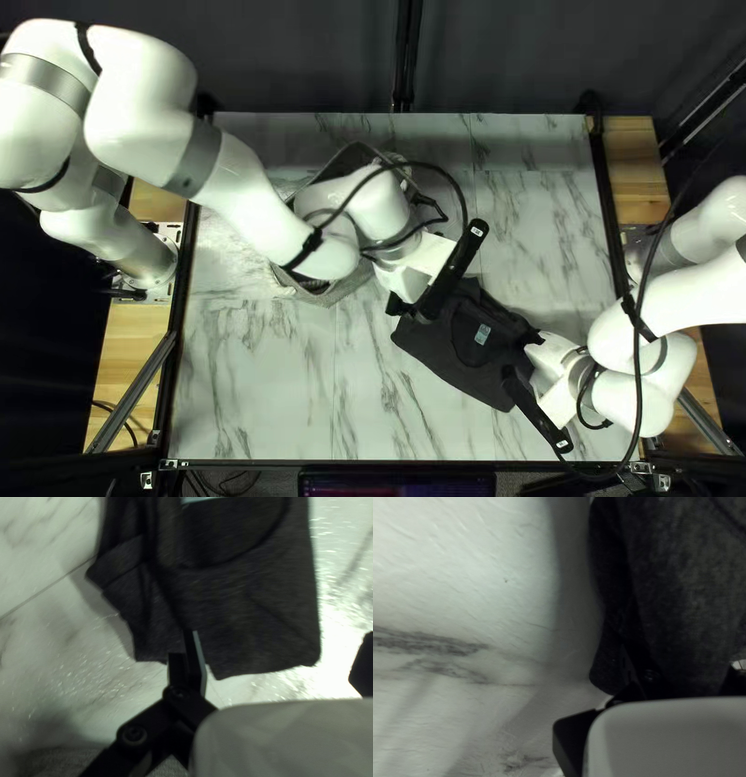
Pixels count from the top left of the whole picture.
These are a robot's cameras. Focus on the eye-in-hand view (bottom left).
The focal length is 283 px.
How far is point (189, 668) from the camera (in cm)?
11.6
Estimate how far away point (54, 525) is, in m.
0.281
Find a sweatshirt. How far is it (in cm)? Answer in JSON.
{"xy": [239, 611], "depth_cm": 21.8}
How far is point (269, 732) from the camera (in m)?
0.073
